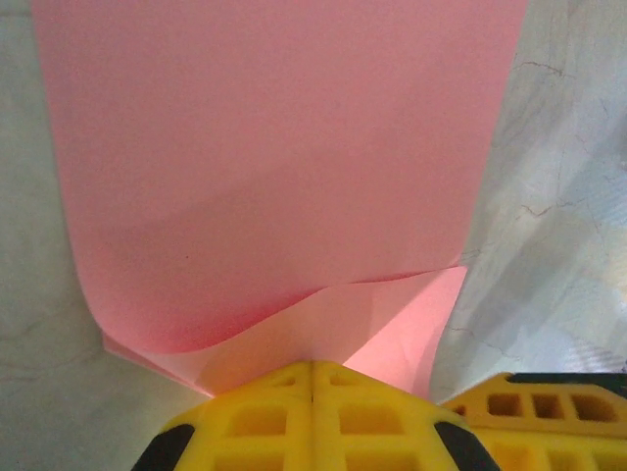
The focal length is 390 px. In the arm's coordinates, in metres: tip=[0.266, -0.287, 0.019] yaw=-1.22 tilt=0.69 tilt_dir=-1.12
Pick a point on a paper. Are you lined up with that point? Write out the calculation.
Paper: at (275, 147)
Spot straight below the gripper: (305, 377)
Error right in the image ~ -0.007 m
Error up in the image ~ 0.057 m
Image right, in the arm's axes = (cos(yaw), sin(yaw)) = (cos(-1.22), sin(-1.22)) = (0.344, -0.939)
Image up, in the arm's axes = (-sin(yaw), cos(yaw)) = (0.939, 0.344)
Move = error right * image right + error up * image up = -0.007 * (0.344, -0.939) + 0.057 * (0.939, 0.344) = (0.051, 0.026) m
New position = tip + move = (0.266, -0.287) + (0.051, 0.026) = (0.317, -0.261) m
Length of the move = sqrt(0.051**2 + 0.026**2) = 0.057 m
Lined up (within 0.02 m)? 0.057 >= 0.02, so no
